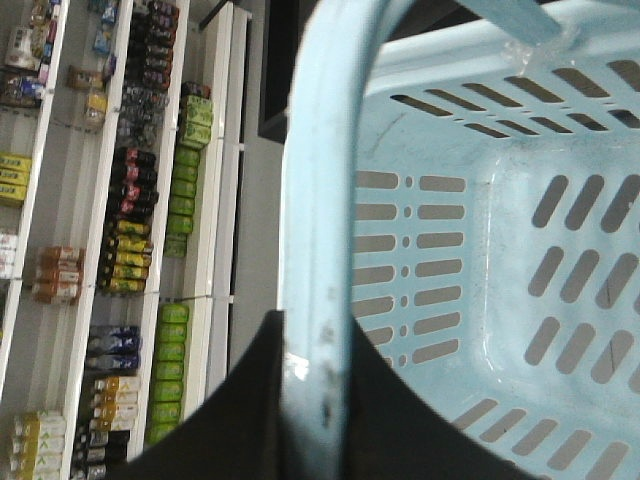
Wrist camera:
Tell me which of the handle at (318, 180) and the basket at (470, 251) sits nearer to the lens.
handle
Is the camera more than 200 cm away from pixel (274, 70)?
no
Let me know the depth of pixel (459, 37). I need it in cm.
17.1
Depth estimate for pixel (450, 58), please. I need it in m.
0.183
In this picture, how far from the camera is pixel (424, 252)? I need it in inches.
12.5
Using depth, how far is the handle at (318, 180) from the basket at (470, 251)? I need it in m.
0.259
